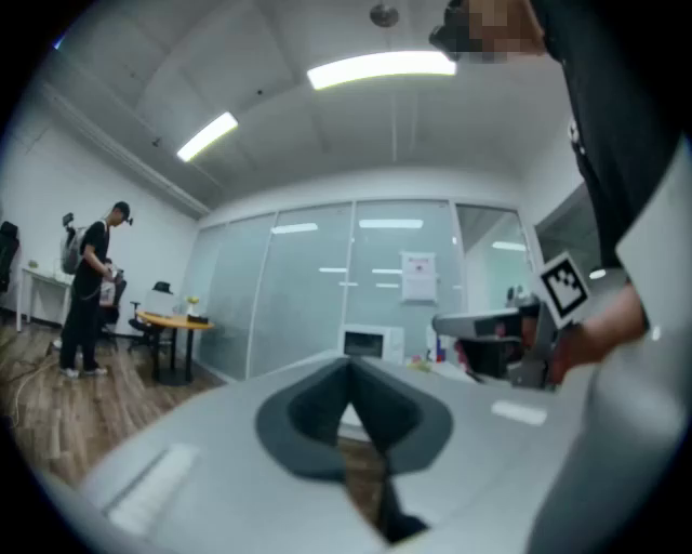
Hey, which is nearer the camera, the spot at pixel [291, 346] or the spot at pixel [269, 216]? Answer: When the spot at pixel [291, 346] and the spot at pixel [269, 216] are compared by distance to the camera, the closer is the spot at pixel [291, 346].
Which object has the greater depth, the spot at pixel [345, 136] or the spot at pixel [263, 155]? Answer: Of the spot at pixel [345, 136] and the spot at pixel [263, 155], the more distant from the viewpoint is the spot at pixel [263, 155].
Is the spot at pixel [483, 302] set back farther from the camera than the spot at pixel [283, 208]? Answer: No
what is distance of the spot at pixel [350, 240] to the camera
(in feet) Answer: The camera depth at the spot at pixel [350, 240] is 5.4 ft.
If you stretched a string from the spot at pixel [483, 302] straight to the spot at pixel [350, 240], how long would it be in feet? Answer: The spot at pixel [483, 302] and the spot at pixel [350, 240] sit about 5.4 ft from each other.
